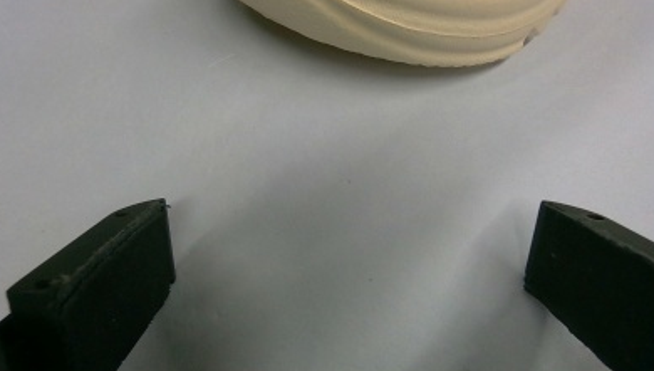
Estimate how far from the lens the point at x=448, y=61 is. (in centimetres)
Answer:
Maybe 11.6 centimetres.
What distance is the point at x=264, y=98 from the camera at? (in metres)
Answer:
Approximately 0.125 metres.
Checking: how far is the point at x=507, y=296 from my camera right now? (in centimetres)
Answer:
Approximately 9.9 centimetres.
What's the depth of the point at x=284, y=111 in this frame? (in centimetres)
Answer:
The depth is 12.3 centimetres.
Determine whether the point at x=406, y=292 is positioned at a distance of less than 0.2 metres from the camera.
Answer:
yes
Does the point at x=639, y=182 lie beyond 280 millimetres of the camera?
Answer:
no
